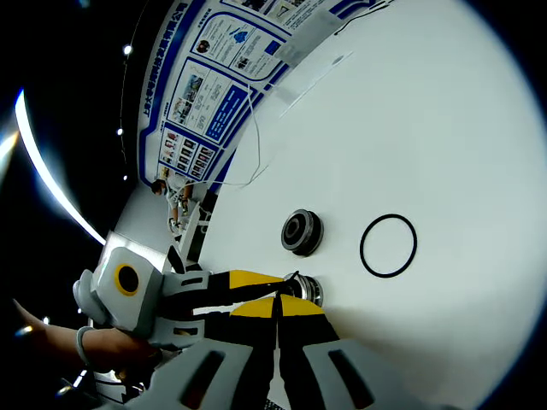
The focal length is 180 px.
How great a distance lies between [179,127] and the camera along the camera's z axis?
2.39 metres

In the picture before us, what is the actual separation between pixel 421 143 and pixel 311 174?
0.453 ft

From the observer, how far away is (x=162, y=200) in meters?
3.94

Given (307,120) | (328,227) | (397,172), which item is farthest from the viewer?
(307,120)

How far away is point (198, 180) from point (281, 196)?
3695 mm

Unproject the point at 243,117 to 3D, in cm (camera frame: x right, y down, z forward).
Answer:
(-46.9, -131.0, 224.9)

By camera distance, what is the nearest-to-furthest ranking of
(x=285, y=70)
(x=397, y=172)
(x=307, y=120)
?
(x=397, y=172), (x=307, y=120), (x=285, y=70)

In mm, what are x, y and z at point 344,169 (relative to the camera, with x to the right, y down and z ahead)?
(68, -42, 171)

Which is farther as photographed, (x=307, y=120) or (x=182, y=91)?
(x=182, y=91)

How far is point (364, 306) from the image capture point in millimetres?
97

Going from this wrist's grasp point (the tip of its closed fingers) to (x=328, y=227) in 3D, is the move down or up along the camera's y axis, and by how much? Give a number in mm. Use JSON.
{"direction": "up", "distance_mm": 47}

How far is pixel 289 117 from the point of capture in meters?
0.40

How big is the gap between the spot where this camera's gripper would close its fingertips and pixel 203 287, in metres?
0.07

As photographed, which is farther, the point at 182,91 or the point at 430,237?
the point at 182,91

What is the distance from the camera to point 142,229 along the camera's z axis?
3.48 metres

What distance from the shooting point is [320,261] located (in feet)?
0.49

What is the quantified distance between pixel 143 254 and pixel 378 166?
4.65 m

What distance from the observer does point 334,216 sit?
15.8 cm

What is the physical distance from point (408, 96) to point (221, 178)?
3539 mm

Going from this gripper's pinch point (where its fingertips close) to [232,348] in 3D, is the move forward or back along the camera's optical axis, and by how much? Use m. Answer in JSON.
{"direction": "back", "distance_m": 0.075}

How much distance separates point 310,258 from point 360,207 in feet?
0.21

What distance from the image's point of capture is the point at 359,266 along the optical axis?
0.378 feet

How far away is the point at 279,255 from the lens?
20.4 centimetres

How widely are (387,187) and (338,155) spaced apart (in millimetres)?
83

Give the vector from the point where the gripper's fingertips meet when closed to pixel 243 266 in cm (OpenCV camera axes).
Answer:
(-5.8, 2.6, 15.0)

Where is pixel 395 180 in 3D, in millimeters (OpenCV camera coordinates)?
(90, -23, 115)

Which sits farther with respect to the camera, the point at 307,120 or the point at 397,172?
the point at 307,120
